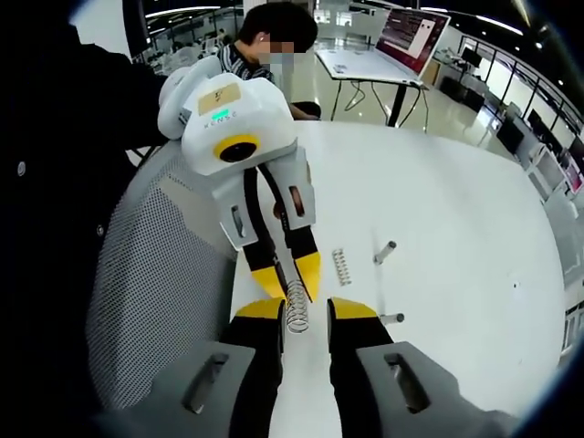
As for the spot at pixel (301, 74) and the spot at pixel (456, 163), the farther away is the spot at pixel (301, 74).
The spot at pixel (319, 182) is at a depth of 35.6 cm.
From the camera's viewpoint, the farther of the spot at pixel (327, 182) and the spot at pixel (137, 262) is the spot at pixel (327, 182).
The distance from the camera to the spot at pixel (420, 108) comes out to 217.2 cm.
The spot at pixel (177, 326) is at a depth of 17.9 cm.
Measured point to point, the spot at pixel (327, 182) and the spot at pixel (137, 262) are 32.9 cm apart.
